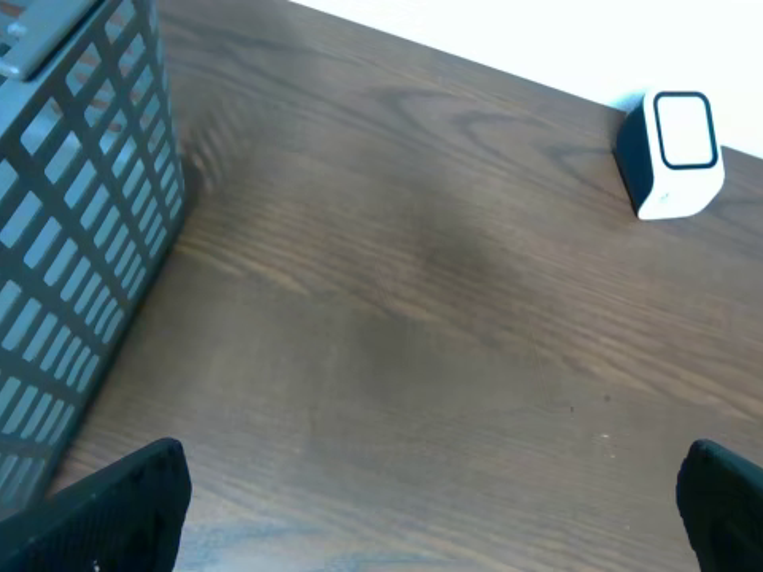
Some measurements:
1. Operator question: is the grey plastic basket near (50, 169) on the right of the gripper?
no
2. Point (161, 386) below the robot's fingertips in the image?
no
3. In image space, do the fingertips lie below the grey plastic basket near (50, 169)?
yes
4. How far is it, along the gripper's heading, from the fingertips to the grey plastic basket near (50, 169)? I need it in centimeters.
16.5
